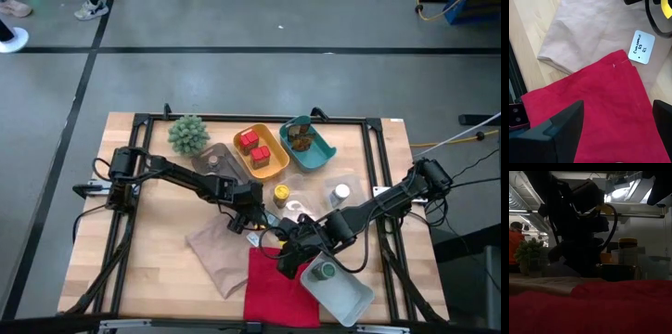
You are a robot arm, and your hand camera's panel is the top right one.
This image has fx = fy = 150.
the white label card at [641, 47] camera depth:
23.3cm
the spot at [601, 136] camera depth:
24.6cm
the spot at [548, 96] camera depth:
28.2cm
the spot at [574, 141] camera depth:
8.2cm
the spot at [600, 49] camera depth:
26.2cm
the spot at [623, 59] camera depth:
24.0cm
